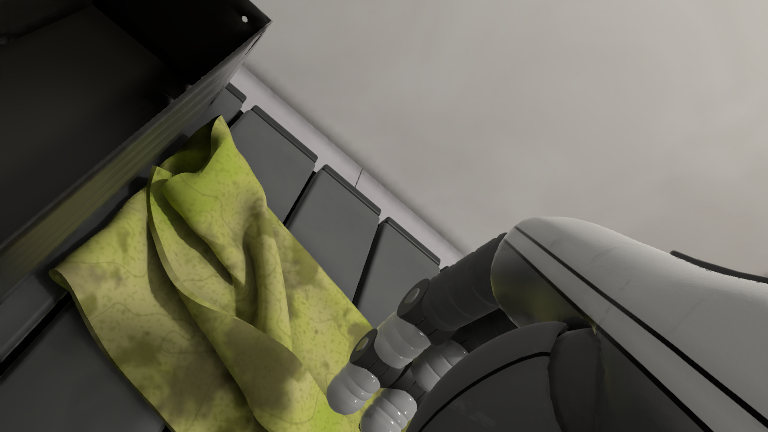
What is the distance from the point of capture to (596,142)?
1126 millimetres

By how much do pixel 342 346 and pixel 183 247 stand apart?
9.5 centimetres

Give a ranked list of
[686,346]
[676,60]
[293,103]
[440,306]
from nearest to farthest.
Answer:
[686,346]
[440,306]
[676,60]
[293,103]

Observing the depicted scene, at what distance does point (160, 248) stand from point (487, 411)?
0.183 m

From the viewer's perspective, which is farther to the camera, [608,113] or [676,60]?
[608,113]

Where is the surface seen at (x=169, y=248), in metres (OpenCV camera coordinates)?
(-0.095, 0.014, 0.230)

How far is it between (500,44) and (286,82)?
1.584 ft

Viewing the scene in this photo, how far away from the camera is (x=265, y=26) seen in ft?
0.866

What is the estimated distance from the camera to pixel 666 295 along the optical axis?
0.073 m

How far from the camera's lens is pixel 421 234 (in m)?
1.311

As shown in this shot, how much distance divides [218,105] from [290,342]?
161 mm

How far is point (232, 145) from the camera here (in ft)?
0.820

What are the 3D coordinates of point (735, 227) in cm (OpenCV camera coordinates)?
(80.2, 2.6, 118.2)

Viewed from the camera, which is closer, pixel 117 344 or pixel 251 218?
pixel 117 344

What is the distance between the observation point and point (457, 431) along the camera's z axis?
0.279ft

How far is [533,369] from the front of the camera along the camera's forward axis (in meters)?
0.081

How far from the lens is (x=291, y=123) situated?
3.917ft

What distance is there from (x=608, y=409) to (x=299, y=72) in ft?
3.851

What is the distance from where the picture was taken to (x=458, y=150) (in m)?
1.206

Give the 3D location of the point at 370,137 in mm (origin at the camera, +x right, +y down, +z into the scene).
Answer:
(-32, -187, 1232)

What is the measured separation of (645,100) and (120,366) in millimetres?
1102

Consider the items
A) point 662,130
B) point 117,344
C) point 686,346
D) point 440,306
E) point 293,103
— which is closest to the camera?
point 686,346

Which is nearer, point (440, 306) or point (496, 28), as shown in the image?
point (440, 306)
